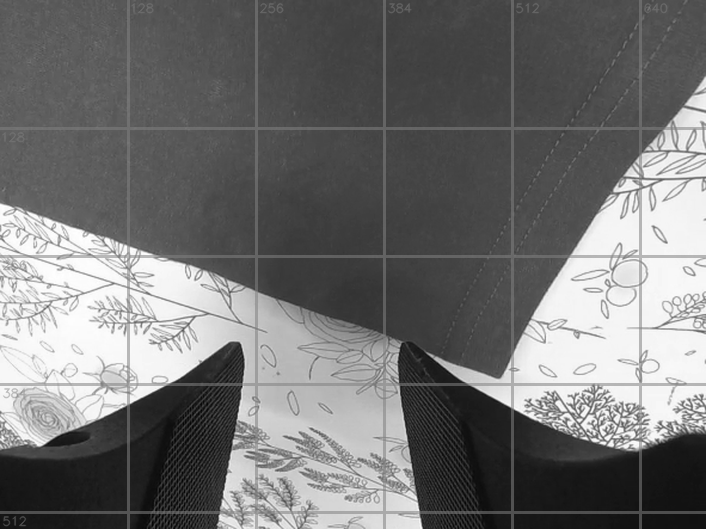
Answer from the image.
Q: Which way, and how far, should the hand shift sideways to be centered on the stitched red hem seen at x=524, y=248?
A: 6.4 centimetres to the right
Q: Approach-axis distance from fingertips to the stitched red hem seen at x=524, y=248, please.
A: around 2.3 centimetres
